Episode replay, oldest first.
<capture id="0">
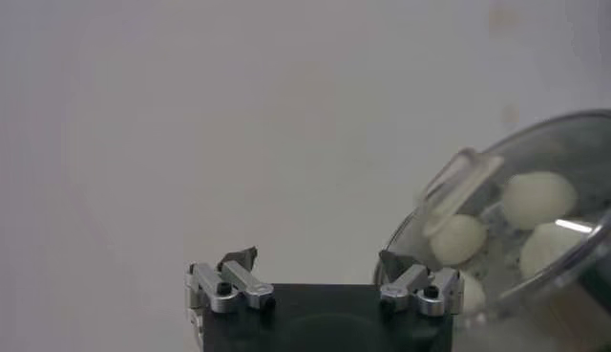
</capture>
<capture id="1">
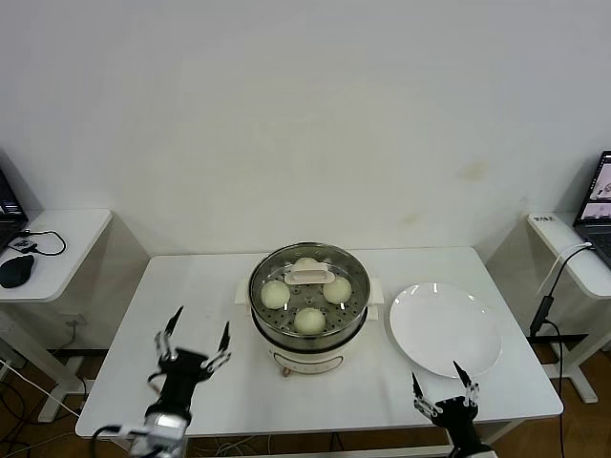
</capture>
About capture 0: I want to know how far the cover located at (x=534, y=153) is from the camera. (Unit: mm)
398
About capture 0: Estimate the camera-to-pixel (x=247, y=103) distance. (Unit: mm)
653
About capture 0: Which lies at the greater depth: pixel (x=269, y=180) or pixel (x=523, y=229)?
pixel (x=269, y=180)
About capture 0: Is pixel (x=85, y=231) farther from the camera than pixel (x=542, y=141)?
yes
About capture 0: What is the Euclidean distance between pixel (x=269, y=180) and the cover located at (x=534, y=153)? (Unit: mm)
452
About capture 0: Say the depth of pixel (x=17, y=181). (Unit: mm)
637
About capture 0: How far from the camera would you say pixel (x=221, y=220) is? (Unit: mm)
652
